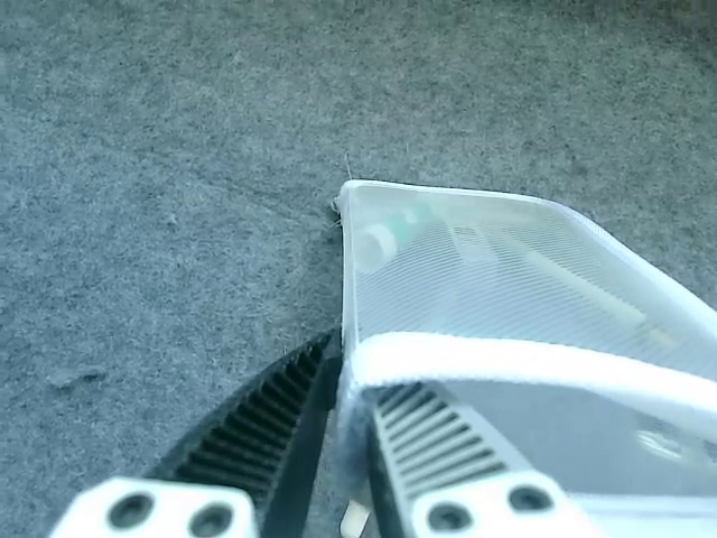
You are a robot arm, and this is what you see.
1. Distance of the surface at (391, 156) from the lens (centimetres)? Leave out the unit.
30.1
2. Distance of the surface at (267, 37) from the lens (centimetres)? Leave out the unit.
31.9
3. Distance of the surface at (164, 221) from the lens (centimetres)? Leave out the unit.
29.2
4. Distance of the surface at (413, 149) from the lens (centimetres)? Leave out the unit.
30.2
5. Distance of the surface at (556, 155) from the lens (centimetres)? Leave out the unit.
30.1
6. Distance of the surface at (22, 337) from the lens (centimetres)? Leave out the unit.
27.7
7. Estimate the real-world distance between the surface at (391, 156) and the surface at (267, 37). (Unit: centimetres) Leave out the unit.
11.1
8. Where along the depth axis is the surface at (636, 75), counting from the camera (centimetres)? Leave out the unit.
31.4
